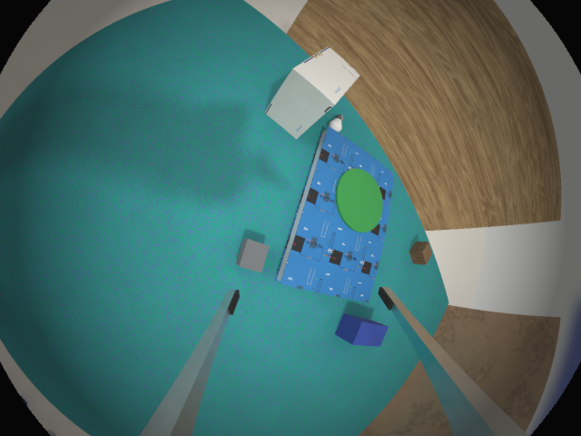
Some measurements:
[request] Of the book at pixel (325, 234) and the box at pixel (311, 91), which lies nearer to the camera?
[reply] the box
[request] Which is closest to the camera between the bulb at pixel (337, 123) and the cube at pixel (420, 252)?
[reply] the bulb
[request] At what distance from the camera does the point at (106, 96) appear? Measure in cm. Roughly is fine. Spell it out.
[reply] fifteen centimetres
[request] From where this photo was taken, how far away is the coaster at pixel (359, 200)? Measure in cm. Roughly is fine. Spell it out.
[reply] twenty-six centimetres
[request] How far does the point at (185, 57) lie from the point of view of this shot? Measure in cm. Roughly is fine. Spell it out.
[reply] nineteen centimetres
